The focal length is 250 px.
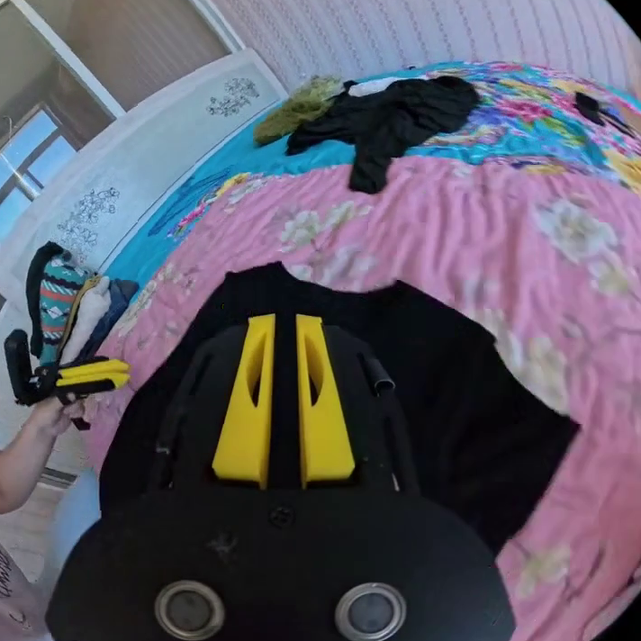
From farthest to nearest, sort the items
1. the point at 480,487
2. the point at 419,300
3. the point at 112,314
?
the point at 112,314
the point at 419,300
the point at 480,487

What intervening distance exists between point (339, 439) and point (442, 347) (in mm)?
229

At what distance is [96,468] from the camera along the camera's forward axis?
0.352 m

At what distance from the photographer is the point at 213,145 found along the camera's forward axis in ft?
3.817

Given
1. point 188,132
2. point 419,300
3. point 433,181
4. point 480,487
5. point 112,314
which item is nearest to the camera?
point 480,487

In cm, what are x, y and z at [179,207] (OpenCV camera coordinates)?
(-62.4, -51.8, 95.7)

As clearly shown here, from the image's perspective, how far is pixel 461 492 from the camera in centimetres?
17.9

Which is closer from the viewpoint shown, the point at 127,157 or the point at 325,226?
the point at 325,226

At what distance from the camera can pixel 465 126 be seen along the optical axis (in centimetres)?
47.1

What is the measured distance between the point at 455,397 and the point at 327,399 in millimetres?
206

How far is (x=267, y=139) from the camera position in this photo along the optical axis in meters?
0.931

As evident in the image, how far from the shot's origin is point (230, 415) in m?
0.069

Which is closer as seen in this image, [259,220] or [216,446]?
[216,446]

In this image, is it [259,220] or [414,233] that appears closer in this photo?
[414,233]

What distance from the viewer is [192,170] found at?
1.121 meters

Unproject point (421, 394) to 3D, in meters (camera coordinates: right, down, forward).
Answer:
(0.105, 0.075, 0.244)

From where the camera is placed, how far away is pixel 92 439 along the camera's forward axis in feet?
1.283

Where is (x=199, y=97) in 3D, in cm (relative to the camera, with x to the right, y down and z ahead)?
(-64.4, -129.7, 100.1)

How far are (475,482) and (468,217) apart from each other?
329 millimetres

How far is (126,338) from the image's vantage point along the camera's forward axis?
1.705 feet

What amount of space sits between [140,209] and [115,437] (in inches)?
44.46

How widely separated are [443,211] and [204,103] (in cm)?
153.8

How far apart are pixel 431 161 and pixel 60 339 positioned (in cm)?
109.3
